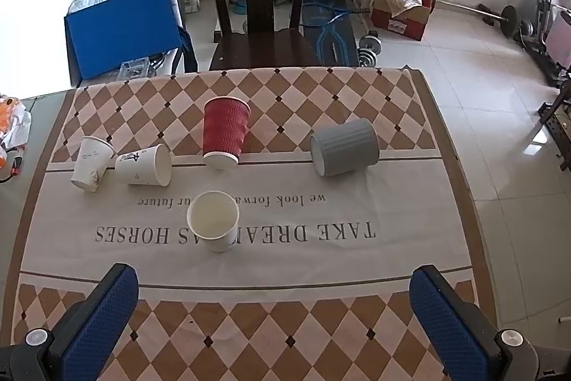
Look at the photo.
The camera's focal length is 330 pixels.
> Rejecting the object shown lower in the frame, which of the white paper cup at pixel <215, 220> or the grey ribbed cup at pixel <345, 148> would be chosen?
The grey ribbed cup
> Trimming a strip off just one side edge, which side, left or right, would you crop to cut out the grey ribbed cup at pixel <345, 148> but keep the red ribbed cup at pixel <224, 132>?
Right
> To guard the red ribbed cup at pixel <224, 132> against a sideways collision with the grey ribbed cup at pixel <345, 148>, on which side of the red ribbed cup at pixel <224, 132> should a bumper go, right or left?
Right
